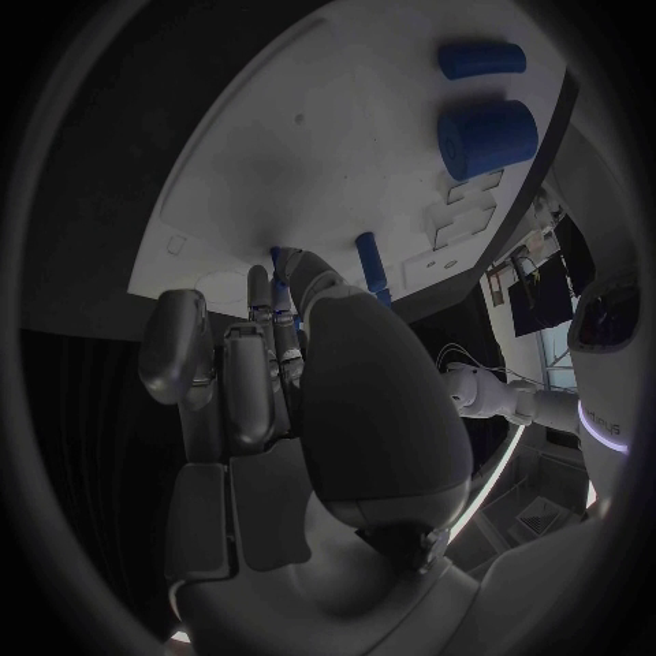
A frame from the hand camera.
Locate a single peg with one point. 372,264
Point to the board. 316,152
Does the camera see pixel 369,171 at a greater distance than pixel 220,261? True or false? False.
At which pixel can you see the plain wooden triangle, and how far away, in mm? This image doesn't seem to have a plain wooden triangle in it.
